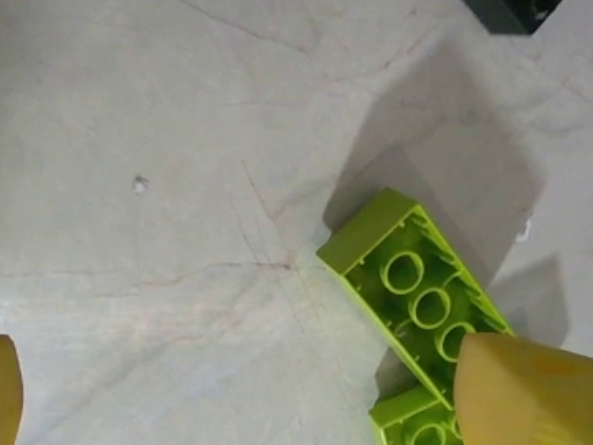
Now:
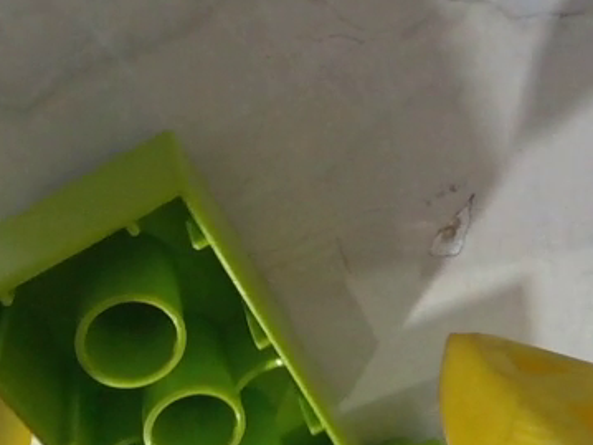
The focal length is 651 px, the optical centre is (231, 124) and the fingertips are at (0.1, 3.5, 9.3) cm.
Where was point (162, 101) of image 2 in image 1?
[411, 167]
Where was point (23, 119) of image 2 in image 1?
[358, 174]
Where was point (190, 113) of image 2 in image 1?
[421, 172]
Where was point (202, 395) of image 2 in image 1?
[431, 291]
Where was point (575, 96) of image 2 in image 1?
[573, 167]
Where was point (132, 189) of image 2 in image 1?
[399, 206]
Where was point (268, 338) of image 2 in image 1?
[454, 260]
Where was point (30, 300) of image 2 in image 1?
[364, 255]
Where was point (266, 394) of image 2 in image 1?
[456, 287]
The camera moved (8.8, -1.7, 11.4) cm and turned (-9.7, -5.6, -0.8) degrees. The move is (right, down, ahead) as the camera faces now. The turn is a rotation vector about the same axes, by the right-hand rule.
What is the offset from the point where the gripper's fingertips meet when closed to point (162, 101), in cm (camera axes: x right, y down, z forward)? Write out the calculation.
Match in image 1: (411, 167)
Lens distortion: small
Without the rotation = (411, 167) rotated by (9.7, 5.6, 0.8) degrees = (483, 59)
Disparity in x = 483 - 162 = 321 px
Pixels from centre = 483 - 231 = 252 px
Depth = (focal length * move right - pixels from centre * move ahead) / disparity = (651 * 8.8 - 252 * 11.4) / 321 = (5728.8 - 2872.8) / 321 = 2856 / 321 = 8.9 cm
Right of the camera = (x - centre x) * depth / focal length = (162 - 231) * 8.9 / 651 = -0.9 cm
Down from the camera = (y - centre y) * depth / focal length = (101 - 124) * 8.9 / 651 = -0.3 cm
From the fingertips = (right, down, depth) - fingertips = (-0.9, -0.3, 8.9) - (0.1, 3.5, 9.3) = (-1.0, -3.8, -0.4) cm
Between the fingers? no
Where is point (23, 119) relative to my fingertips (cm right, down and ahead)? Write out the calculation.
Match in image 1: (358, 174)
Lens distortion: small
Without the rotation = (358, 174) rotated by (9.7, 5.6, 0.8) degrees = (426, 66)
Disparity in x = 426 - 23 = 403 px
Pixels from centre = 426 - 231 = 195 px
Depth = (focal length * move right - pixels from centre * move ahead) / disparity = (651 * 8.8 - 195 * 11.4) / 403 = (5728.8 - 2223) / 403 = 3505.8 / 403 = 8.7 cm
Right of the camera = (x - centre x) * depth / focal length = (23 - 231) * 8.7 / 651 = -2.8 cm
Down from the camera = (y - centre y) * depth / focal length = (119 - 124) * 8.7 / 651 = -0.1 cm
From the fingertips = (right, down, depth) - fingertips = (-2.8, -0.1, 8.7) - (0.1, 3.5, 9.3) = (-2.9, -3.6, -0.6) cm
Between the fingers? no
